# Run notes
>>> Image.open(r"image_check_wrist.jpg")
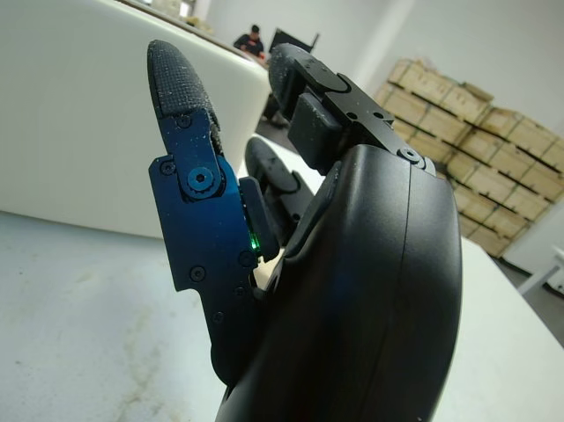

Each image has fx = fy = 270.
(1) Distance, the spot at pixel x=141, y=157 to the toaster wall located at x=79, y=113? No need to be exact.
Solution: 4 cm
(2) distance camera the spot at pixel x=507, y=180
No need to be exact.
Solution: 260 cm
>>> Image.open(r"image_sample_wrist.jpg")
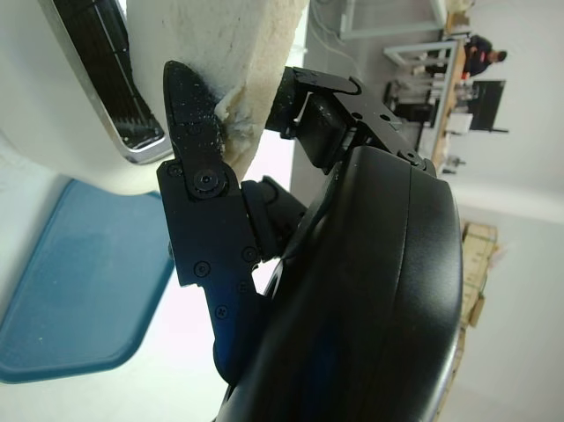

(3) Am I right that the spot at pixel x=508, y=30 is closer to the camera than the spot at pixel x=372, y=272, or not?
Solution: No
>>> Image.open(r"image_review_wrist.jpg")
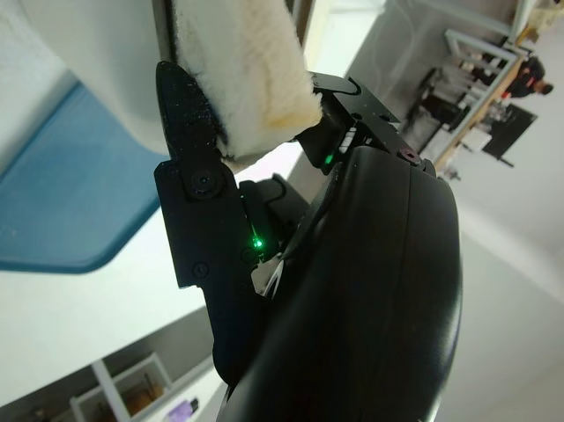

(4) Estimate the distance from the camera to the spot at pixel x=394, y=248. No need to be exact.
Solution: 6 cm
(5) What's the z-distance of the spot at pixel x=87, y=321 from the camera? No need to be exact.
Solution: 43 cm
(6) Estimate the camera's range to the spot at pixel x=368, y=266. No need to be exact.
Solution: 6 cm
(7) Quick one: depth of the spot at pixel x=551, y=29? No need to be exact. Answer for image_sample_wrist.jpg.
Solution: 239 cm
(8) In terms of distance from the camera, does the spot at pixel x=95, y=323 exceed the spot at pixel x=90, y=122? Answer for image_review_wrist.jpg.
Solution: Yes
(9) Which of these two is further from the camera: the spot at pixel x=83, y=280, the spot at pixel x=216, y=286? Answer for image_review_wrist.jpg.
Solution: The spot at pixel x=83, y=280
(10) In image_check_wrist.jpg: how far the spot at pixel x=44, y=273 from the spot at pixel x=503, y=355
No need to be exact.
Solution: 48 cm
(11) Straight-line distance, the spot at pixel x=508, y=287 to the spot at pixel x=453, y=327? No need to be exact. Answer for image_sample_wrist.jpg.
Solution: 359 cm
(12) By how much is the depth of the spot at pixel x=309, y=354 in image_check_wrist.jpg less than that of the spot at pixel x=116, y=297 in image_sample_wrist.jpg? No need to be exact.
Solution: 28 cm
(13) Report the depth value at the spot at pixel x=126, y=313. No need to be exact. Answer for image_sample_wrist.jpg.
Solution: 35 cm
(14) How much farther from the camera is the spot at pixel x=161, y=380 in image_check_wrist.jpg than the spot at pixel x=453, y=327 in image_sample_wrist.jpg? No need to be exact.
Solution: 10 cm
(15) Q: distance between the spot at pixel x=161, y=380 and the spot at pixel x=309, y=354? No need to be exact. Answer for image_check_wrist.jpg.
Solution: 14 cm
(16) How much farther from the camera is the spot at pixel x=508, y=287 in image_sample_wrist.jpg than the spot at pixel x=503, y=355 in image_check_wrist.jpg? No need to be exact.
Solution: 233 cm
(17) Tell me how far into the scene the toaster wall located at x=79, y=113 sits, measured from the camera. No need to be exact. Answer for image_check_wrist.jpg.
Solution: 16 cm
